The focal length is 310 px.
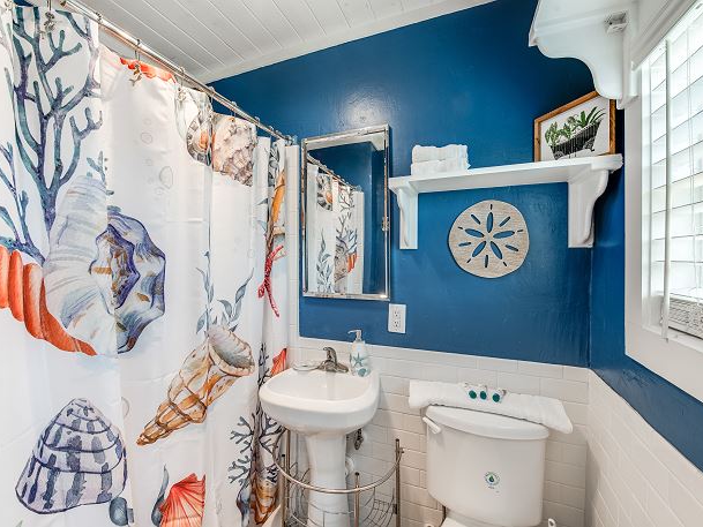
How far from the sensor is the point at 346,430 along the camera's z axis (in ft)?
3.61

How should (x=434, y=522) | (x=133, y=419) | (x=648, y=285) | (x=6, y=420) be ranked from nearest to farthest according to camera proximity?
1. (x=6, y=420)
2. (x=648, y=285)
3. (x=133, y=419)
4. (x=434, y=522)

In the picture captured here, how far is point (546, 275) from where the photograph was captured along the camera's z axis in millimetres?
1193

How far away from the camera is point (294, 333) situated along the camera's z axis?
161cm

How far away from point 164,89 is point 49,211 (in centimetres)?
51

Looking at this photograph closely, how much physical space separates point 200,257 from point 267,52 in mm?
1225

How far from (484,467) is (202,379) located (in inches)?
40.3

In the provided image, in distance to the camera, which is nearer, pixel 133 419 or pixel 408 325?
pixel 133 419

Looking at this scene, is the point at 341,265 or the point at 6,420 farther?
the point at 341,265

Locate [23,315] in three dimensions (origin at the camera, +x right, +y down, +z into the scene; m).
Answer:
(-0.74, 0.12, 0.68)

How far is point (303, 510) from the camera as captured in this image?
1.54 m

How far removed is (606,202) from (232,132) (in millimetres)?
1379

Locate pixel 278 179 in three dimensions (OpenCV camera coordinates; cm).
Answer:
(-36, -42, 154)

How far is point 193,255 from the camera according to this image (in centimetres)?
109

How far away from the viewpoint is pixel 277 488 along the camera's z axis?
151 cm

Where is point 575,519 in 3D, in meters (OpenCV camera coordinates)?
(0.82, 0.94, 1.15)

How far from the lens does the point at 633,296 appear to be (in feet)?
2.73

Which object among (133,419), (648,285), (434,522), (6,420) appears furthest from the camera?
(434,522)

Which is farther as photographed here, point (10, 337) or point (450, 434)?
point (450, 434)

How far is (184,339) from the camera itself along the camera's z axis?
3.49 ft

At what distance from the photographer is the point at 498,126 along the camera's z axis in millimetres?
1244

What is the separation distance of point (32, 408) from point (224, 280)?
65cm

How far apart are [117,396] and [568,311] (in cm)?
149
